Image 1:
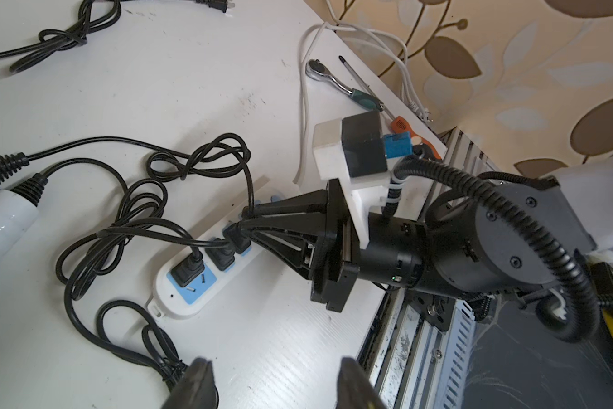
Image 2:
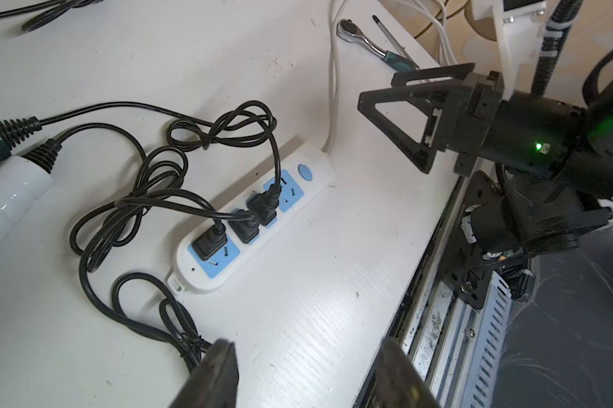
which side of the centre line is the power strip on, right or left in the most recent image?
left
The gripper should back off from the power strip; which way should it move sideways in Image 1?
right
